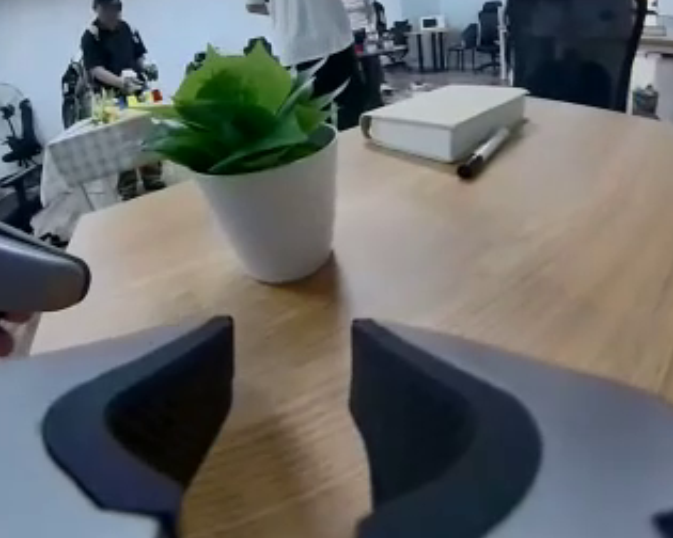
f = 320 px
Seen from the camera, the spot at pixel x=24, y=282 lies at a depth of 0.101 m.
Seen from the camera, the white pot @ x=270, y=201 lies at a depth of 0.192 m.
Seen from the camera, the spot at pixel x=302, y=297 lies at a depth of 0.239 m.
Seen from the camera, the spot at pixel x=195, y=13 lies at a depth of 3.605 m.
